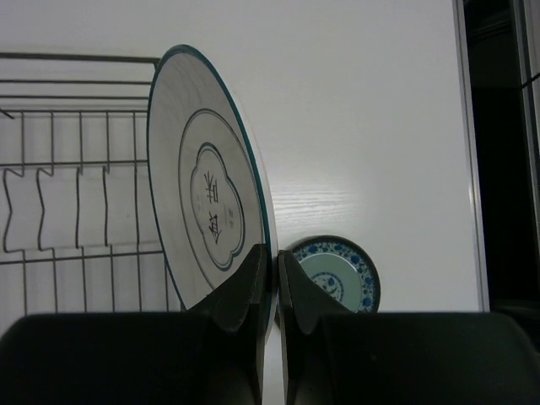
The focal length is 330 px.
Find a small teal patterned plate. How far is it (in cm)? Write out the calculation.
Location: (336, 265)
Endpoints: (306, 239), (379, 299)
Span in pixels = √((379 − 306)² + (299 − 239)²) = 94 px
Actual span ≈ 12.9 cm
Depth = focal length × actual span ÷ span in pixels = 330 × 12.9 ÷ 94 = 45.3 cm
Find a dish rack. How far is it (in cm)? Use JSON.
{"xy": [81, 251], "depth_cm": 39.1}
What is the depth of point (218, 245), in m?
0.209
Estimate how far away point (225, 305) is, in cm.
8.2
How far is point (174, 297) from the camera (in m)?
0.407
